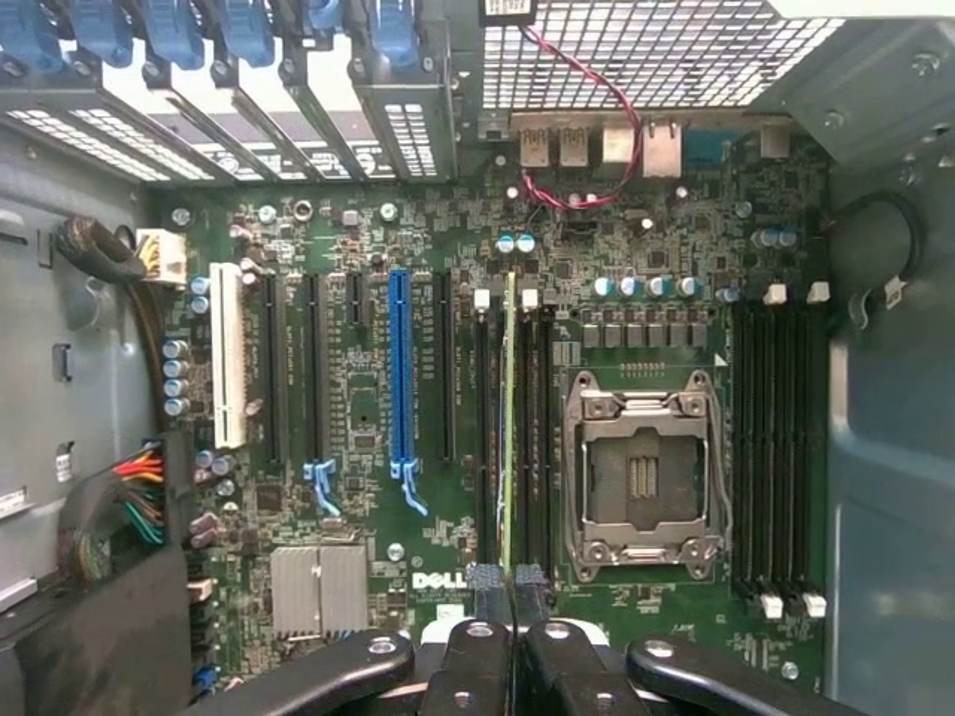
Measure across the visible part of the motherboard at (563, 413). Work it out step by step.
True span ≈ 31.6 cm
Edge pixels: (167, 413), (824, 413)
Span in pixels = 824 - 167 = 657 px
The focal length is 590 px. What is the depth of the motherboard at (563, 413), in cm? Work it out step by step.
Depth = focal length · true span / span in pixels = 590 · 31.6 / 657 = 28.4 cm
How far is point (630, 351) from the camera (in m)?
0.28
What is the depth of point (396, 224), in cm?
28.2
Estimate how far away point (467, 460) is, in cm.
28.5
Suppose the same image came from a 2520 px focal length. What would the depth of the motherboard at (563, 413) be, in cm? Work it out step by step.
Depth = focal length · true span / span in pixels = 2520 · 31.6 / 657 = 121.2 cm
